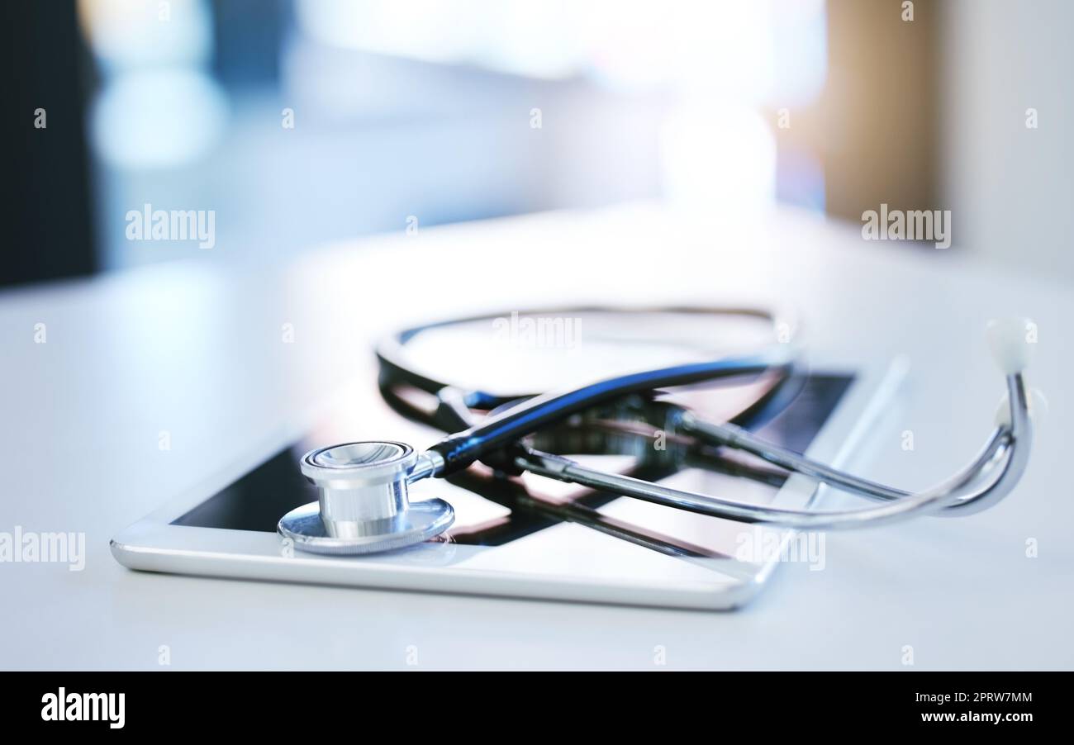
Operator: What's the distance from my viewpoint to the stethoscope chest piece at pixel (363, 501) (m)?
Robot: Roughly 0.446 meters.
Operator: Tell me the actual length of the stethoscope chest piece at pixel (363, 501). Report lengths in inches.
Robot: I make the stethoscope chest piece at pixel (363, 501) about 1.8 inches.
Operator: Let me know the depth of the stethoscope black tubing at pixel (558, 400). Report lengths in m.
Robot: It's about 0.511 meters away.
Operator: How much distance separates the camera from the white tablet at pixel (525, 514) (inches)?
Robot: The depth is 18.8 inches.
